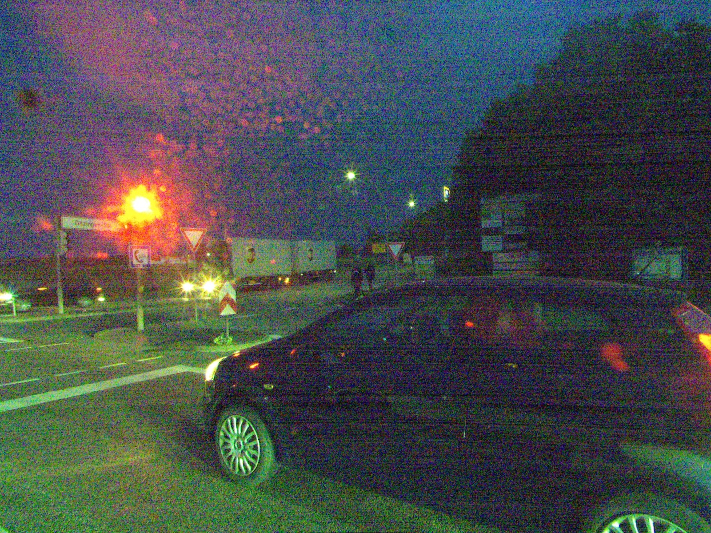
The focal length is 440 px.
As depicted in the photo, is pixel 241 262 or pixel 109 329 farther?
pixel 241 262

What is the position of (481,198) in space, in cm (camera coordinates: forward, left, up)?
(2502, -720, 375)

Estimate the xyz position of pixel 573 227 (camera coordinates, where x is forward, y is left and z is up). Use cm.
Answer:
(2078, -1042, 178)

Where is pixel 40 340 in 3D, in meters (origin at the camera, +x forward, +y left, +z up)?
(10.74, 7.73, -1.74)

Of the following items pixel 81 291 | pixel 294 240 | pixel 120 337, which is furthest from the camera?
pixel 294 240

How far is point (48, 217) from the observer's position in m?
17.0

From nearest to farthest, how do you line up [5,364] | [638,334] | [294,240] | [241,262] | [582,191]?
[638,334] → [5,364] → [582,191] → [241,262] → [294,240]

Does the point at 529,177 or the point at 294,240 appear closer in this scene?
the point at 529,177

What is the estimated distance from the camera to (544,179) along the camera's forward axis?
2255cm

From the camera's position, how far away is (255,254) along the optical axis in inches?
1318

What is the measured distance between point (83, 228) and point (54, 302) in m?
5.89

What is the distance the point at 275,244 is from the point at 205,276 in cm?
768

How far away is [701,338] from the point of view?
1879 millimetres

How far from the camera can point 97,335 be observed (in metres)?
11.5

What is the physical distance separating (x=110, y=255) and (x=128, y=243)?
514 millimetres

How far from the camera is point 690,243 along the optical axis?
21025mm

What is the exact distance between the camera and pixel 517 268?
24.6 metres

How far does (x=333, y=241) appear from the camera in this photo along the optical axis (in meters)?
45.6

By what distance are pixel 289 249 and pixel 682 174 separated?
90.5 feet

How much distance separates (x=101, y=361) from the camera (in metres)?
7.93

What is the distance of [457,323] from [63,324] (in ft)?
51.3

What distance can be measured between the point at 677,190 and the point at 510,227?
792cm

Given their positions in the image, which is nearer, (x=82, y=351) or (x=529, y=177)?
(x=82, y=351)
